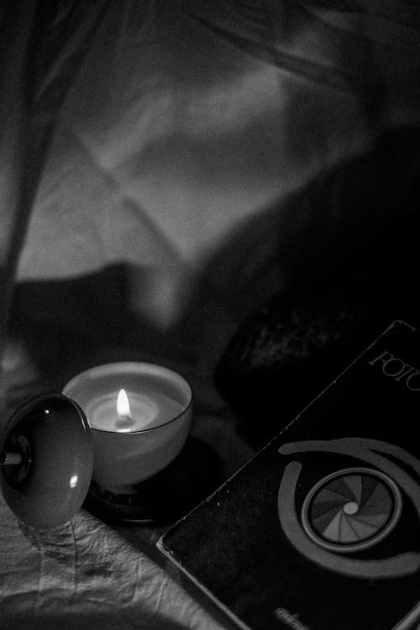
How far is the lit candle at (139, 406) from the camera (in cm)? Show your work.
Edge pixels: (86, 409), (183, 411)
Physical size: about 8.0 cm
Size in the image = sqrt((183 - 86)^2 + (411 - 409)^2) = 97 px
Focal length: about 770 px
Distance from the camera = focal length * physical size / size in the image = 770 * 8.0 / 97 = 63.5 cm
